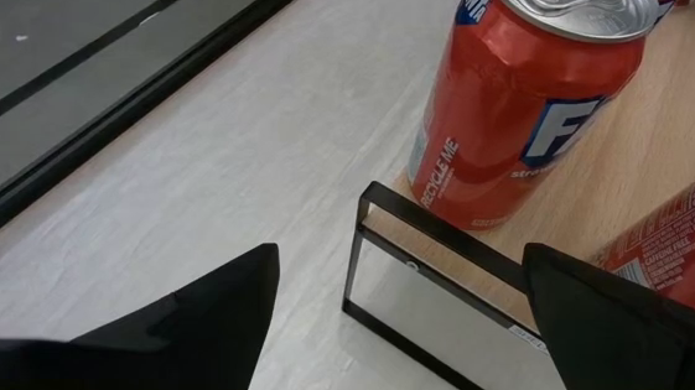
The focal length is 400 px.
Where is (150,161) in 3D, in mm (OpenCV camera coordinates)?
(-197, -34, 405)

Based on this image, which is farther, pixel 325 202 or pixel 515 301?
pixel 325 202

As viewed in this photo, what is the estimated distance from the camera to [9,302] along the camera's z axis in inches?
13.00

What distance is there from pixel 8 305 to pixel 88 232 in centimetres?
7.7

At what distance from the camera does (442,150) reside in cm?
16.5

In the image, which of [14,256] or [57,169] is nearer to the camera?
[14,256]

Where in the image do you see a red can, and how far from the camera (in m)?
[530,87], 0.122 m

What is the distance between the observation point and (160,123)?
43.0 cm

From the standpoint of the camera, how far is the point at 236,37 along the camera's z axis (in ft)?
1.626

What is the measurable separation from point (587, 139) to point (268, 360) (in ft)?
0.924

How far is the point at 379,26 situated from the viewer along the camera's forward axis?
1.744 ft

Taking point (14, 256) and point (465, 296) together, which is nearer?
point (465, 296)

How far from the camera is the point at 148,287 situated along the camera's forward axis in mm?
341

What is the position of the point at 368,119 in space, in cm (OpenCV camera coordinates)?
(2.4, -8.5, 44.8)

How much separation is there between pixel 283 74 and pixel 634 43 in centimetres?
40.4

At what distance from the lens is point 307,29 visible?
0.520 metres

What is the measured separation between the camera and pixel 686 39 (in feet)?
1.030

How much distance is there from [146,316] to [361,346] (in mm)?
280
